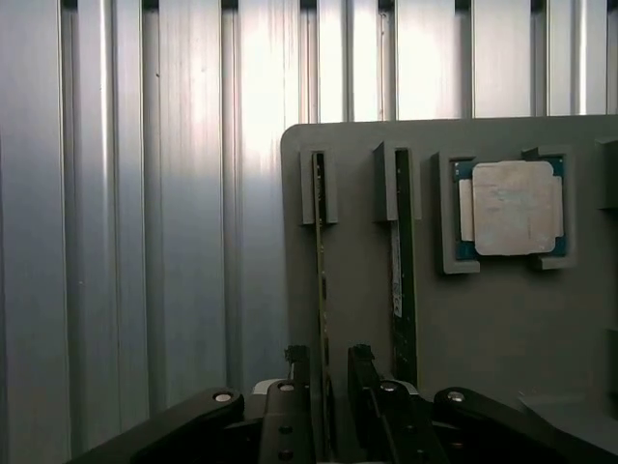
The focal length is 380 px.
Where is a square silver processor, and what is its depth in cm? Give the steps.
Pixel: (516, 193)
Edge pixels: (514, 161), (514, 254)
Span in pixels = 254 − 161 = 93 px
Real span ≈ 4.3 cm
Distance from the camera = focal length × real span ÷ span in pixels = 380 × 4.3 ÷ 93 = 17.6 cm
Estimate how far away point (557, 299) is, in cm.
18.8
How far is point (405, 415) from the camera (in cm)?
8.8
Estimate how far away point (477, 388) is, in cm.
18.8
